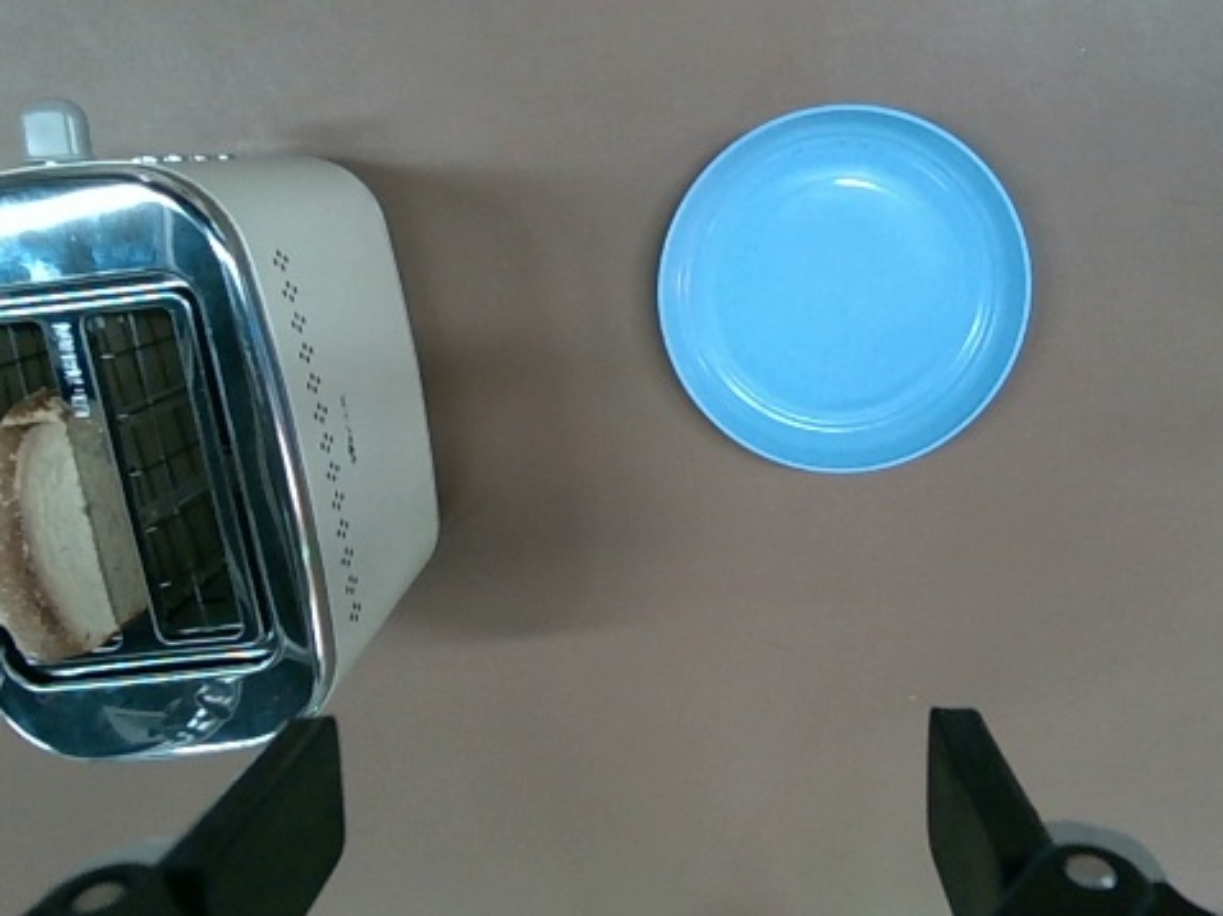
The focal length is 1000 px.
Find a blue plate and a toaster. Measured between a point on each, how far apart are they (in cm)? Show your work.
Blue plate: pixel (845, 262), depth: about 54.0 cm
Toaster: pixel (203, 300), depth: about 37.6 cm
Gap in the image plane: about 26.9 cm
Depth gap = 54.0 - 37.6 = 16.4 cm
Total distance = sqrt(gap in the image plane^2 + depth gap^2) = sqrt(26.9^2 + 16.4^2) = 31.5 cm
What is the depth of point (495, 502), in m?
0.58
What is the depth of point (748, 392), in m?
0.56
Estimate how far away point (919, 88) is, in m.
0.53
